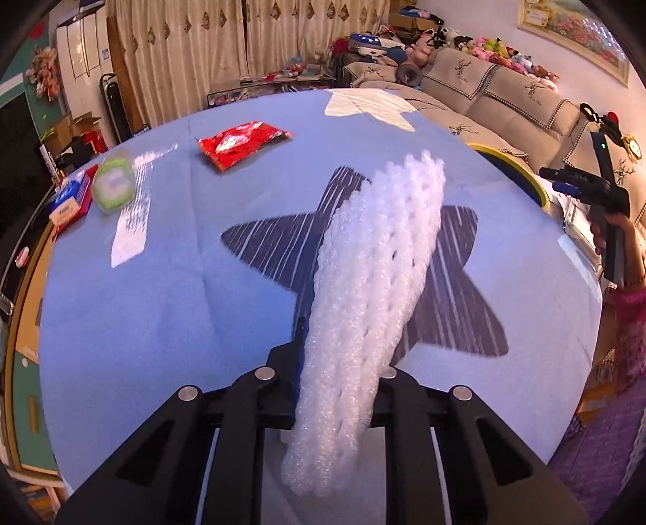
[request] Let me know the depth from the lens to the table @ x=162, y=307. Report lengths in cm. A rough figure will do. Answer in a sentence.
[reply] The z-distance from the camera to the table @ x=162, y=307 is 14 cm.
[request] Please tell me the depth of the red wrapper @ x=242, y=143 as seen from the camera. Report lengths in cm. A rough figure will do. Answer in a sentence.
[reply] The red wrapper @ x=242, y=143 appears at a camera distance of 24 cm.
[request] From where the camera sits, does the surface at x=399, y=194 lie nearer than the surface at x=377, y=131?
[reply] yes
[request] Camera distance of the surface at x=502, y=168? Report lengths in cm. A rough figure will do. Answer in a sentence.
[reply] In this image, the depth of the surface at x=502, y=168 is roughly 44 cm.
